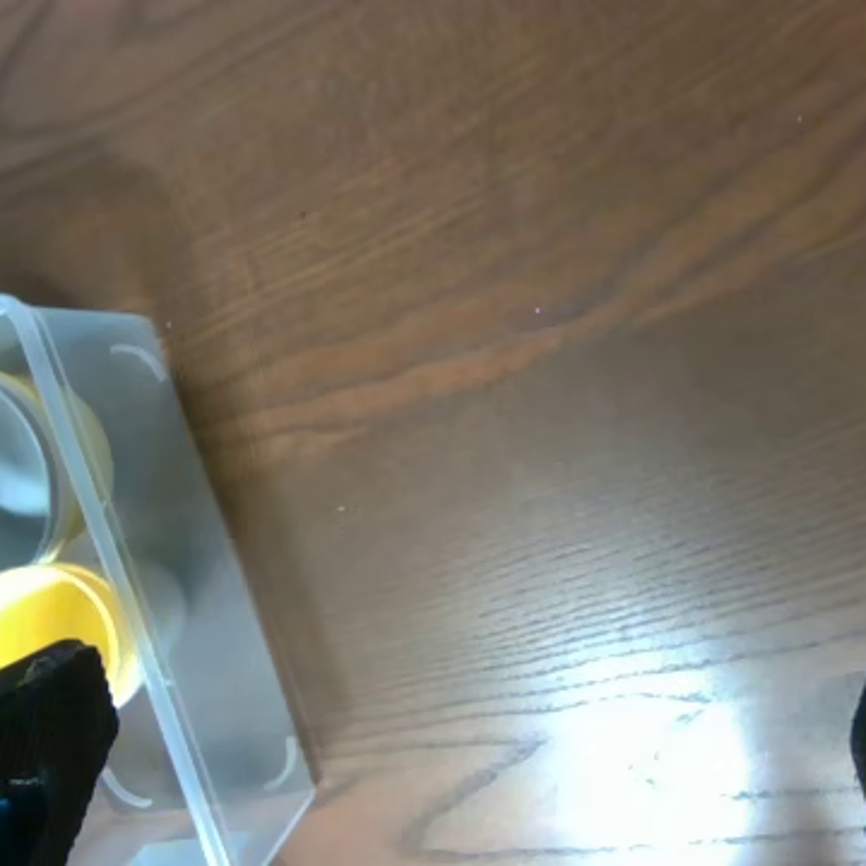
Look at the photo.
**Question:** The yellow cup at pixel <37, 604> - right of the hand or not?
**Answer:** nope

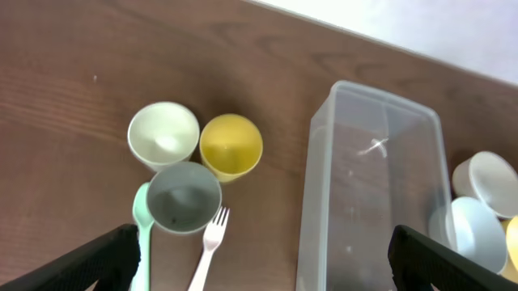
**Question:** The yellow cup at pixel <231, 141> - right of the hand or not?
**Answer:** nope

